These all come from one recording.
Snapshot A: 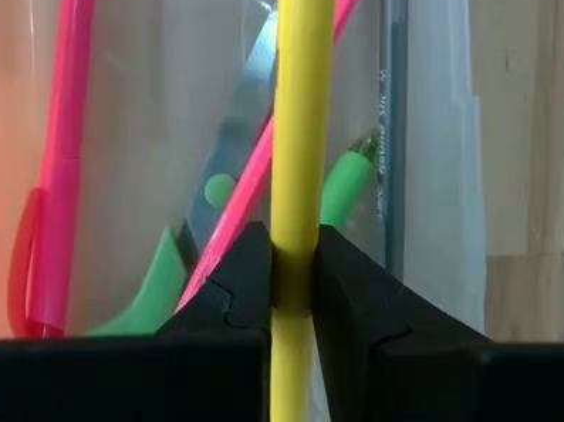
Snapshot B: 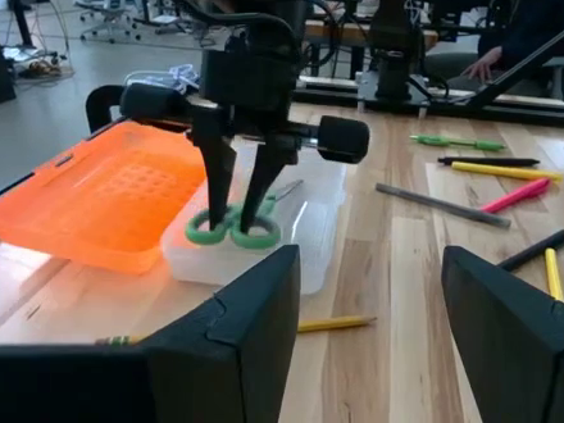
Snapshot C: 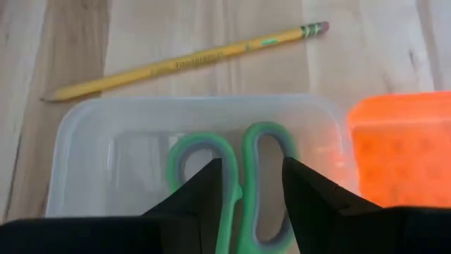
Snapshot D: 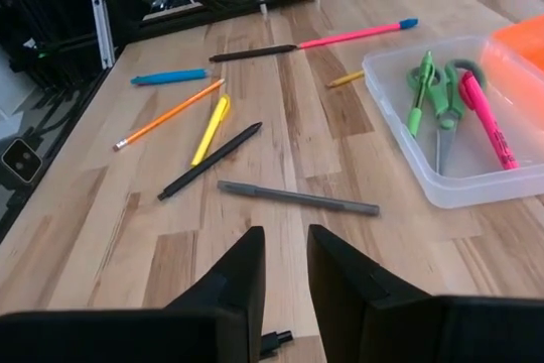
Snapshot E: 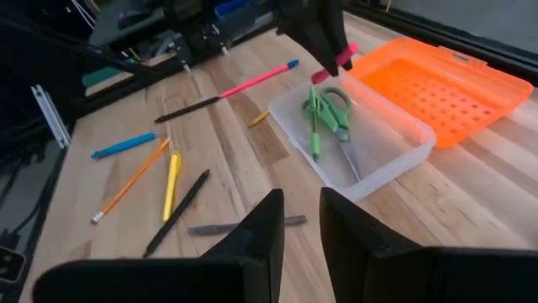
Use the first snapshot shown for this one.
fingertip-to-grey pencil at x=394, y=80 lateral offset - 3.0 centimeters right
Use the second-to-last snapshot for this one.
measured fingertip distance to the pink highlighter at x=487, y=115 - 28.0 centimeters
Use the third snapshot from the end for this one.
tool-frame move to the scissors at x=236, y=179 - 0.7 centimeters left, then 1.2 centimeters down, then 0.7 centimeters forward
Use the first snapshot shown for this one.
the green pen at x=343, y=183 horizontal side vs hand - right
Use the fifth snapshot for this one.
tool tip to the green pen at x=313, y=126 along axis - 29.1 centimeters
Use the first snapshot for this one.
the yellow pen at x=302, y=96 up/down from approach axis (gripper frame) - 4.0 centimeters up
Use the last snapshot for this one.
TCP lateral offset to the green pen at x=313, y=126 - 4.8 centimeters right
